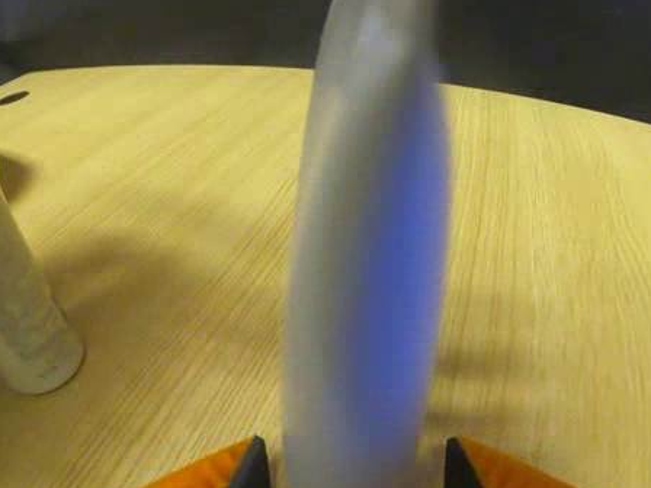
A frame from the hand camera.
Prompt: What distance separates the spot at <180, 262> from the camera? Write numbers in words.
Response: two hundred forty-six millimetres

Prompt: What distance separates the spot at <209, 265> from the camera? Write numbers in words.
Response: two hundred forty-four millimetres

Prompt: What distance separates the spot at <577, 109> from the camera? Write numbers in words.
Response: four hundred eighteen millimetres

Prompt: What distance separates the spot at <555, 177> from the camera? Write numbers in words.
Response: three hundred ten millimetres

